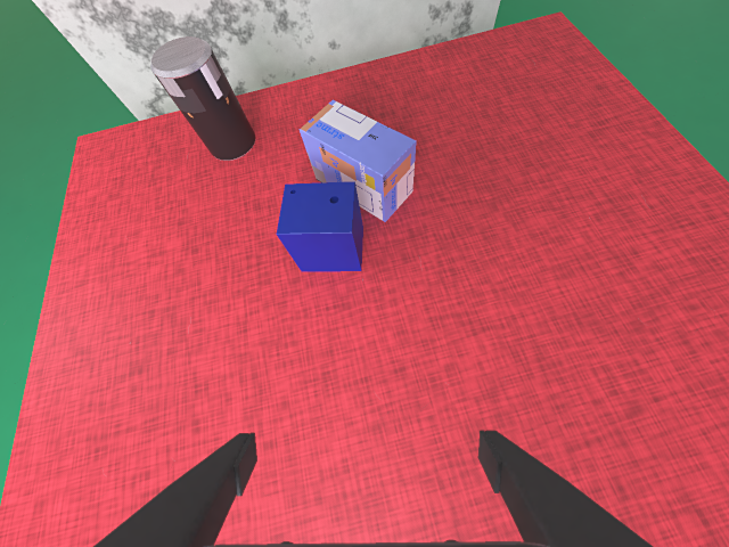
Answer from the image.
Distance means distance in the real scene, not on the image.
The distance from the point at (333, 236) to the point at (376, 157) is 0.092 metres.
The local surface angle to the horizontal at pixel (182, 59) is 0°.
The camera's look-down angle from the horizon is 65°.
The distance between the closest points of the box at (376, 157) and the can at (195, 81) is 0.110 metres.
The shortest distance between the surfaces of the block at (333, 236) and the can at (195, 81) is 0.154 metres.
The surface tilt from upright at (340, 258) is 0°.
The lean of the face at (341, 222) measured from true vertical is 90°.
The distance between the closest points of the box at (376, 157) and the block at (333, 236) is 0.020 metres.
